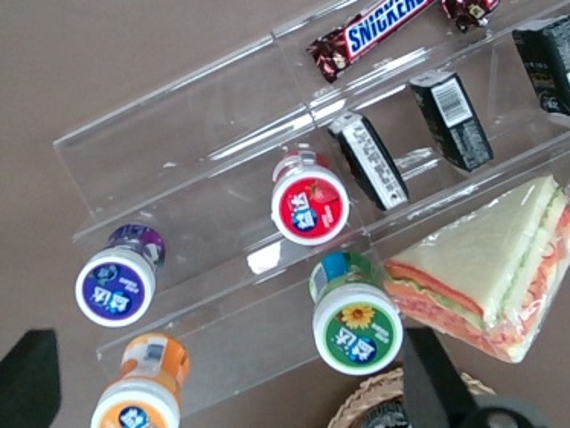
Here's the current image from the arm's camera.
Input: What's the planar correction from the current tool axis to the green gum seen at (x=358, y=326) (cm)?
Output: 6.1 cm right; 9.3 cm down
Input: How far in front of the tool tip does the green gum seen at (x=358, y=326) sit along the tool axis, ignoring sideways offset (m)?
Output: 0.198 m
